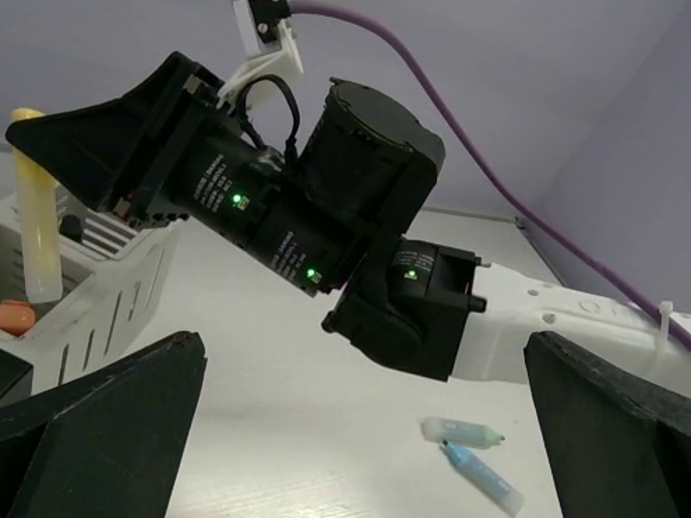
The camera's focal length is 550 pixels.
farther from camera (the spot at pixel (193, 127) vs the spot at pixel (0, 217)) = The spot at pixel (0, 217)
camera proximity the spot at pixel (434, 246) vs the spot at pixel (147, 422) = The spot at pixel (147, 422)
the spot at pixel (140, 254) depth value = 43.0 cm
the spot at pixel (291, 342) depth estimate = 60.0 cm
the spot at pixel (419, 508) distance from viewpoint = 50.5 cm
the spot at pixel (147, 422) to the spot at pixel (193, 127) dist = 21.4 cm
